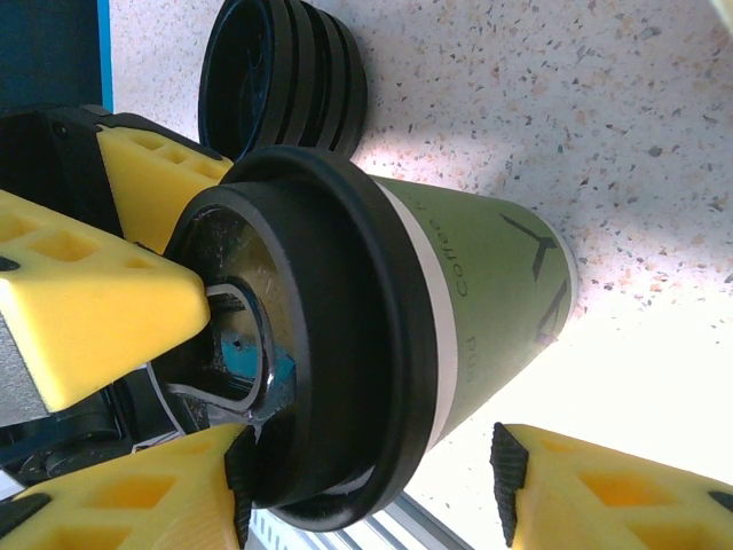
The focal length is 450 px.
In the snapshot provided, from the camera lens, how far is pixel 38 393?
0.09m

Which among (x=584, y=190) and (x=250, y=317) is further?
(x=584, y=190)

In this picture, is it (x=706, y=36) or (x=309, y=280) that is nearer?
(x=309, y=280)

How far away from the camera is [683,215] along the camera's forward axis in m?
0.14

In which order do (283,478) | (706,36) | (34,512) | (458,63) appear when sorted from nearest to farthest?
(34,512)
(283,478)
(706,36)
(458,63)

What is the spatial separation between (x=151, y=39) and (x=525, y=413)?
0.45 meters

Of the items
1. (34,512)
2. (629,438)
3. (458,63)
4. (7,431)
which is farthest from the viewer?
(7,431)

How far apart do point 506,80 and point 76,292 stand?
163 millimetres

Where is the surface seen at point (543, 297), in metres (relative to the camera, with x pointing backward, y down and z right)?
(-0.136, 0.005, 0.053)

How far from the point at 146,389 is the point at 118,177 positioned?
276 mm

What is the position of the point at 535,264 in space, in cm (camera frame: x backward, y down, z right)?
(-13.4, -0.5, 5.0)

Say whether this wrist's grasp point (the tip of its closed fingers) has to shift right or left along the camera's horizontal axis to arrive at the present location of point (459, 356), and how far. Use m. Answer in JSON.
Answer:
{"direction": "right", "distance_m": 0.017}

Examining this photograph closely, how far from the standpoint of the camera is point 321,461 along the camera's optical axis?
8.0 centimetres

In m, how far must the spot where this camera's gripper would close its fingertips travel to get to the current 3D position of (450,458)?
0.14

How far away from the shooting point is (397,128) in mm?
217

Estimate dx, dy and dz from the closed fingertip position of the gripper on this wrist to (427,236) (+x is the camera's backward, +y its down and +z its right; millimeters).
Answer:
(-2, -44, 11)

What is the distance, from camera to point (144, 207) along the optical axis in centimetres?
14.7

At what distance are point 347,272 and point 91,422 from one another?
330 millimetres

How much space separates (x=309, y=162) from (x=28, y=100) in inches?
23.96

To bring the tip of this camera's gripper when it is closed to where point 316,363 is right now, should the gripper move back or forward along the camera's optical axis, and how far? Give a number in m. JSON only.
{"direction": "back", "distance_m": 0.019}

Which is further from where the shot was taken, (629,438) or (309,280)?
(629,438)

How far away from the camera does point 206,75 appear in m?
0.24

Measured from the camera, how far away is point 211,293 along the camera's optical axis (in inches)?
4.08

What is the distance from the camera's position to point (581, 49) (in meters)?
0.15

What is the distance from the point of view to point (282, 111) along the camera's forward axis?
0.19m

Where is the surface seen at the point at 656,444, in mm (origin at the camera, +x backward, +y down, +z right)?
(-153, 57, 99)

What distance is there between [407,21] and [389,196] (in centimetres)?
14.8
